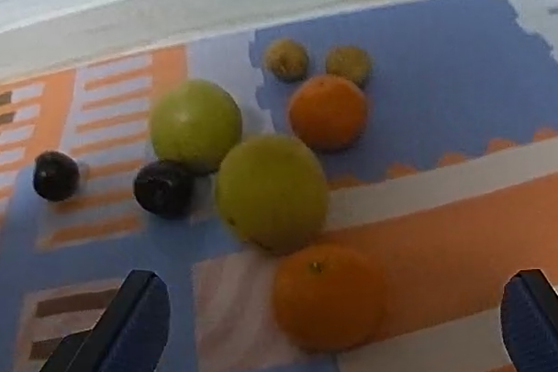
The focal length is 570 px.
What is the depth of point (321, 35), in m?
0.39
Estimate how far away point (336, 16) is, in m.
0.41
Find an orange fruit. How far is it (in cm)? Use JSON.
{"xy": [329, 296], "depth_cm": 18.8}
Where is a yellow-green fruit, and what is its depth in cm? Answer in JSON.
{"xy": [268, 185], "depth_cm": 22.1}
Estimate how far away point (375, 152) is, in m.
0.29
